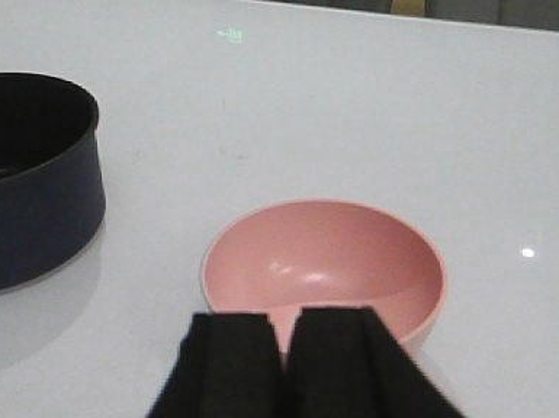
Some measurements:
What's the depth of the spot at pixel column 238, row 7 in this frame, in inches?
36.5 in

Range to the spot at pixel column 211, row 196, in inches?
21.9 in

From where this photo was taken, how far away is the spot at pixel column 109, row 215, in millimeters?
534 mm

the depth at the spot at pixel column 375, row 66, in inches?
30.2 in

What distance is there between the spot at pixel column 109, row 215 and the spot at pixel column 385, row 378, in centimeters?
46.0 cm

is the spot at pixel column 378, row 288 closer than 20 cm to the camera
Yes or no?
no

